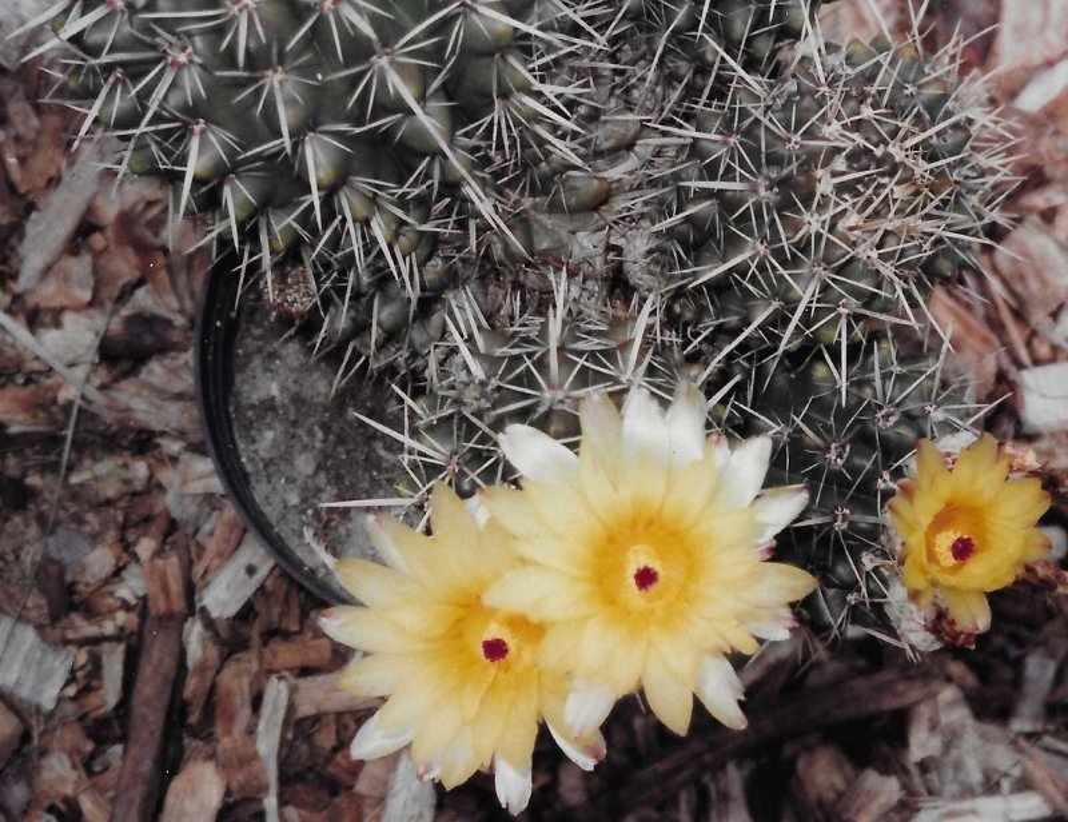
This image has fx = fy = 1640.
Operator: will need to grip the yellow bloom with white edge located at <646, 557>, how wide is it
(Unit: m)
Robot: around 0.07 m
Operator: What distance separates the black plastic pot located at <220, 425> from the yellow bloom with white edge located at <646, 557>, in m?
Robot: around 0.15 m
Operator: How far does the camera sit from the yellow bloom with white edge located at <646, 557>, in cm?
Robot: around 31 cm
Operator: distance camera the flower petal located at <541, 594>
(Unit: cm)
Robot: around 30 cm
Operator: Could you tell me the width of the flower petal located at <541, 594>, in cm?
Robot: around 1 cm
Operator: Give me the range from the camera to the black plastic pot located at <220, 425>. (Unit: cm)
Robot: around 42 cm
